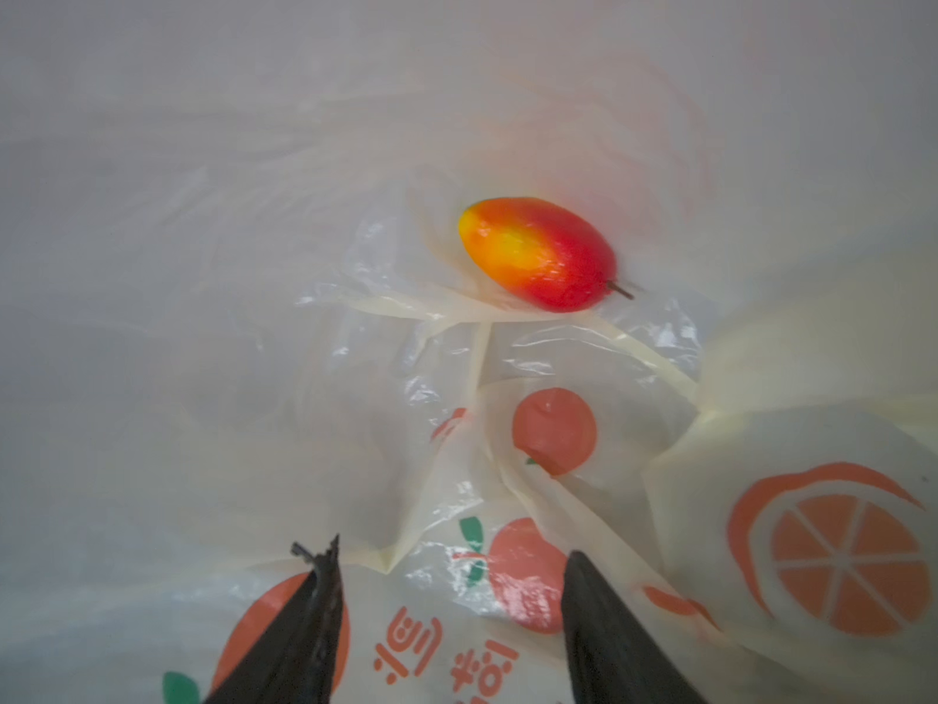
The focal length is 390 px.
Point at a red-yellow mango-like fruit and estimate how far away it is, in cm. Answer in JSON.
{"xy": [539, 253], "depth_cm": 21.3}
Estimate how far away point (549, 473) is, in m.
0.197
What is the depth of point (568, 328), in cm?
23.1
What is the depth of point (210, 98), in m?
0.385
